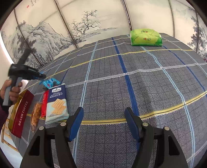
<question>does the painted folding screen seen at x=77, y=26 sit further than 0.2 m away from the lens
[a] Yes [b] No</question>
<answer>a</answer>
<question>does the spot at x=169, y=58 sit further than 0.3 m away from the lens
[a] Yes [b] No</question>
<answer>b</answer>
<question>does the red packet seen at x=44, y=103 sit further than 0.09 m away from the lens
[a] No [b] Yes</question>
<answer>b</answer>
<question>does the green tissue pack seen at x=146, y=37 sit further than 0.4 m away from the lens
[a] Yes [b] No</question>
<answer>b</answer>
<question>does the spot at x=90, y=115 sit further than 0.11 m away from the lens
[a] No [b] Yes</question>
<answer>b</answer>
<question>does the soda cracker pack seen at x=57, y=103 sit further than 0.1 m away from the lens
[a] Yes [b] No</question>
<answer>a</answer>
